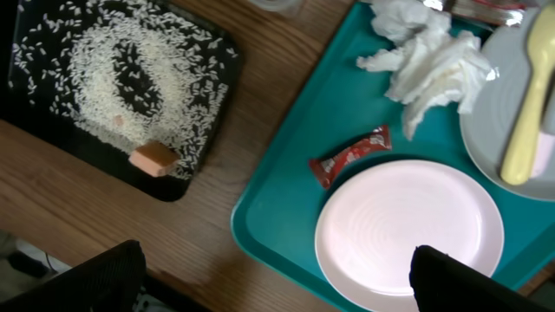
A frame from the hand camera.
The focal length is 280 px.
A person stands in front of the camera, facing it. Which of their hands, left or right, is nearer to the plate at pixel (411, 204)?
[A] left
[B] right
A

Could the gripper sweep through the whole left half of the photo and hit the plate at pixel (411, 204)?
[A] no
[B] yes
A

